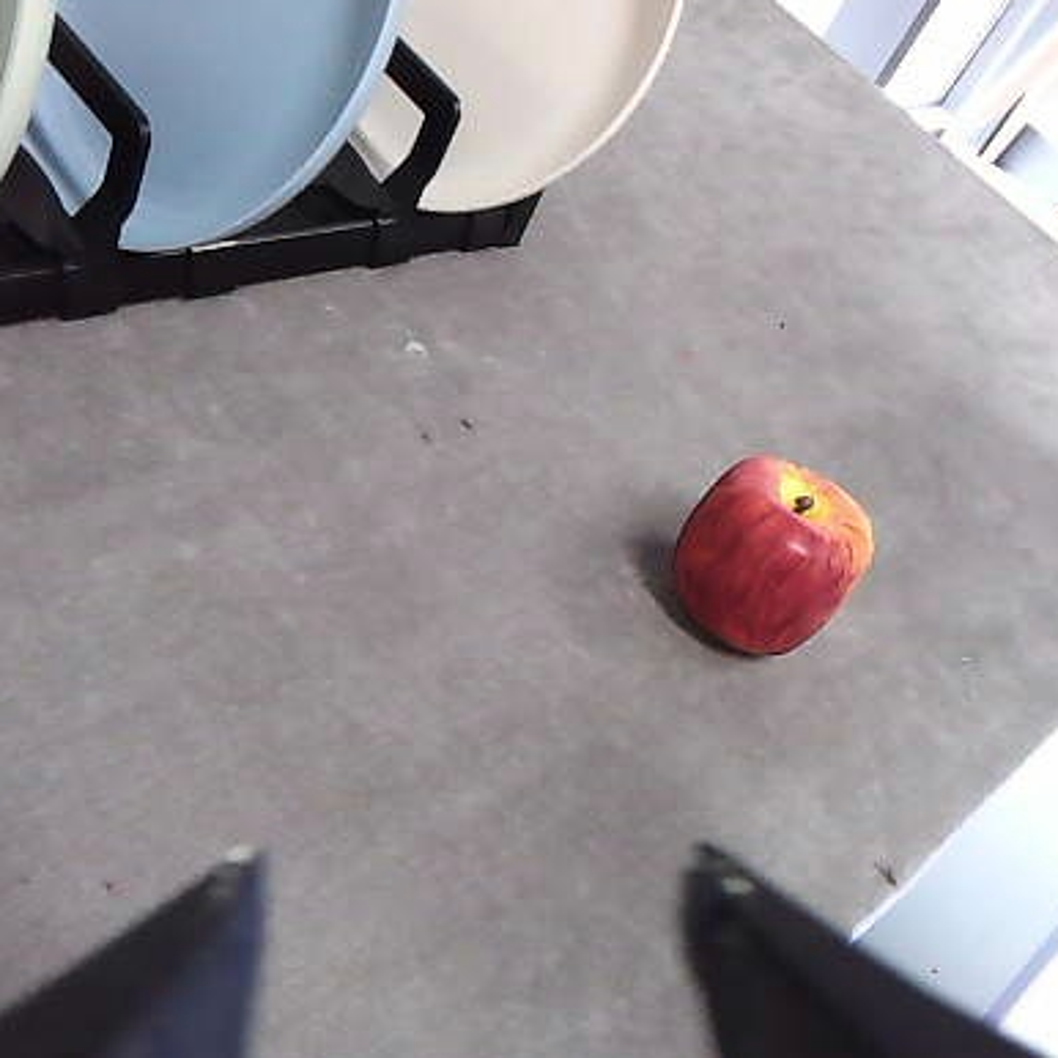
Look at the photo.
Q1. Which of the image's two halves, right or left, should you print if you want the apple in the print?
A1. right

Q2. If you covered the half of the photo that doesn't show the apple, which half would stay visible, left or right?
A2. right

